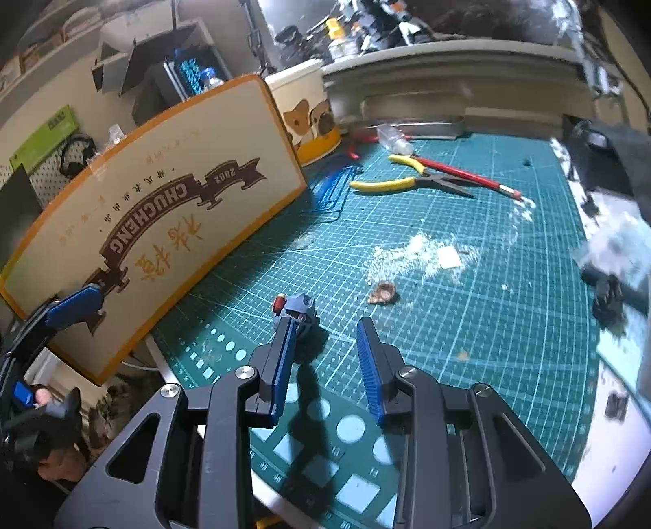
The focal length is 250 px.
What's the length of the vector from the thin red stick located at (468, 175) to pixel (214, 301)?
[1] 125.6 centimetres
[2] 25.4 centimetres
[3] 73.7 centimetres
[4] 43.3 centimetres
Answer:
[2]
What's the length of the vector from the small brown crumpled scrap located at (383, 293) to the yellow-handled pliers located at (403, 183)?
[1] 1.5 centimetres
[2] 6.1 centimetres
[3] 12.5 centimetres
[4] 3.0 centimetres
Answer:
[3]
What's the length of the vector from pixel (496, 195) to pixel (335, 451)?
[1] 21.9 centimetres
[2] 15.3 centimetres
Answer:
[1]
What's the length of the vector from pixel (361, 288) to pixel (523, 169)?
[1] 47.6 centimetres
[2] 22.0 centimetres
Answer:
[2]
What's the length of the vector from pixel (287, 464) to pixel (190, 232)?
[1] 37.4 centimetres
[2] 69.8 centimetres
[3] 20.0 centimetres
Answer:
[3]
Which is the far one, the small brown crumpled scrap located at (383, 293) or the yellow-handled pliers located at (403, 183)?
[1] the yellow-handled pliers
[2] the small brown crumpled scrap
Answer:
[1]
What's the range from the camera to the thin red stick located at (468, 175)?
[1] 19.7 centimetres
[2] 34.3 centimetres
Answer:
[1]
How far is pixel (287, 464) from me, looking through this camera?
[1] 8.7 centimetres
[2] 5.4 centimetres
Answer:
[1]
